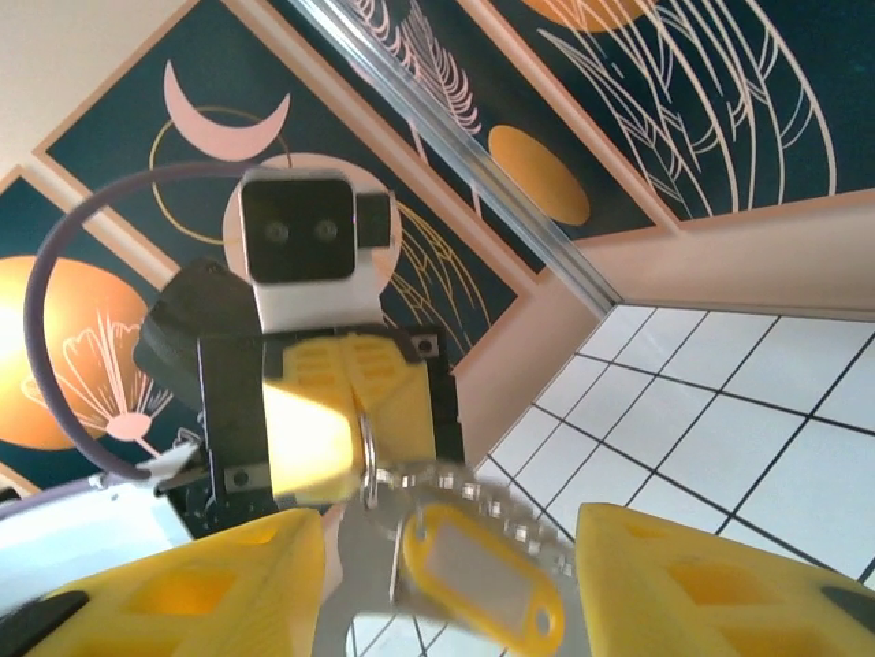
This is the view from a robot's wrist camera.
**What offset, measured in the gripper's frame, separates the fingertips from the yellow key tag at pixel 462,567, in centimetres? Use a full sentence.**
Relative to the gripper's fingertips, the yellow key tag at pixel 462,567 is positioned 0.4cm right, 3.8cm down and 2.5cm forward.

